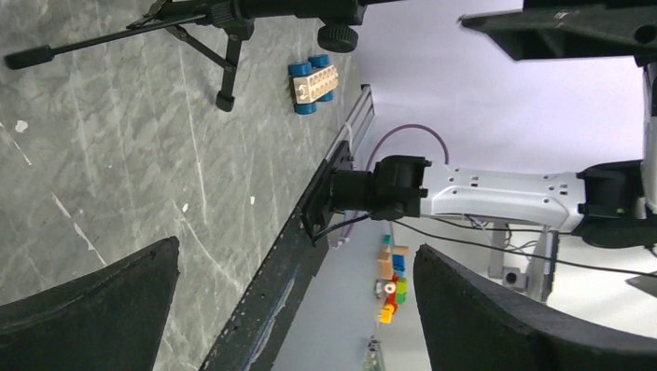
| the spot at pixel [42, 34] depth | 225 millimeters |
| measured depth of the spot at pixel [642, 107] | 693 millimeters |
| camera proximity the spot at pixel [295, 180] vs the spot at pixel [149, 28] | the spot at pixel [149, 28] |
| the spot at pixel [380, 133] observed depth | 897 millimeters |
| depth separation the spot at pixel [431, 317] to the spot at pixel [512, 119] | 657 millimeters |
| 3D distance between the spot at pixel [42, 34] and the spot at pixel [149, 28] | 61 millimeters |
